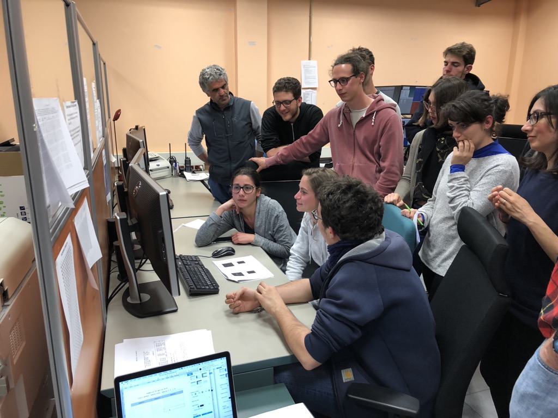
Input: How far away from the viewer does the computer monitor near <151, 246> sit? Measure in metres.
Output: 1.59 m.
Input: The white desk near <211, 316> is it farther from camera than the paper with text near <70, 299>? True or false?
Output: True.
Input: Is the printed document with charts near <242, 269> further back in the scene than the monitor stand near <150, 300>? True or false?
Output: True.
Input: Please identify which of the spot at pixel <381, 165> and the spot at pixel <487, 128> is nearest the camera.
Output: The spot at pixel <487, 128>.
